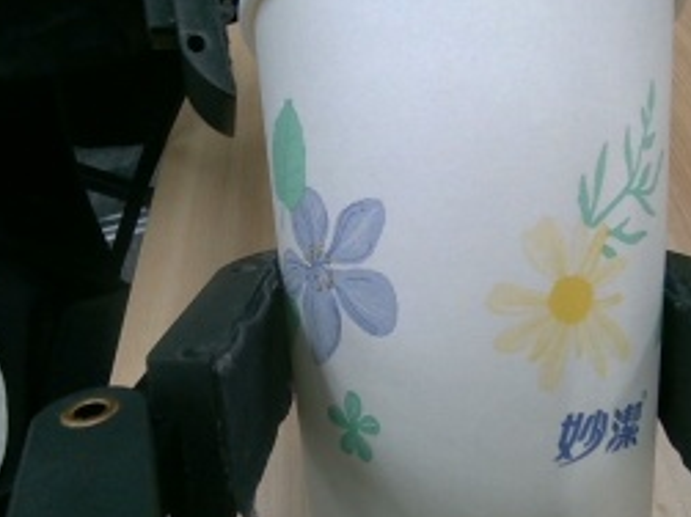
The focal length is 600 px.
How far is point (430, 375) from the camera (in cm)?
7.4
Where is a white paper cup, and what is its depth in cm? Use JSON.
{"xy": [461, 50], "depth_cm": 6.7}
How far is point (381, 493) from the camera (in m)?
0.079
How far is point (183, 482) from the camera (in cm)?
6.8
